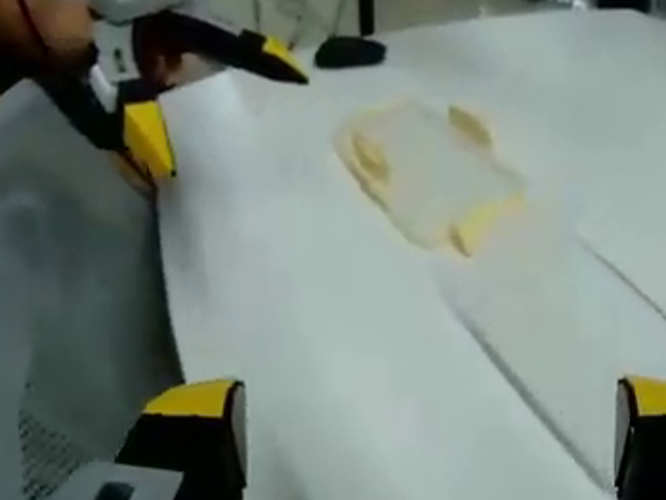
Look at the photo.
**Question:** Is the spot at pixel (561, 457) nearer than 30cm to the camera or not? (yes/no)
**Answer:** Yes

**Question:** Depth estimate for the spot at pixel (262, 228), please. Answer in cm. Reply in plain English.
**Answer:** Along the camera's viewing axis, the spot at pixel (262, 228) is 30.2cm out.

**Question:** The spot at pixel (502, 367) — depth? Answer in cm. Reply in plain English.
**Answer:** In camera coordinates, the spot at pixel (502, 367) has a depth of 19.7cm.

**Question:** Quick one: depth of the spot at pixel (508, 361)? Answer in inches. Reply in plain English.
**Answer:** Measured from the camera, the spot at pixel (508, 361) is 7.8in away.

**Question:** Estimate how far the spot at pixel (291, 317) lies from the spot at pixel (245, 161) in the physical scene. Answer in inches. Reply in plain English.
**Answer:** A straight line from the spot at pixel (245, 161) to the spot at pixel (291, 317) would be 7.3in long.

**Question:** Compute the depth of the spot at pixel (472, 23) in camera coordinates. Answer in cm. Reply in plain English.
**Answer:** The range from the camera to the spot at pixel (472, 23) is 61.6cm.

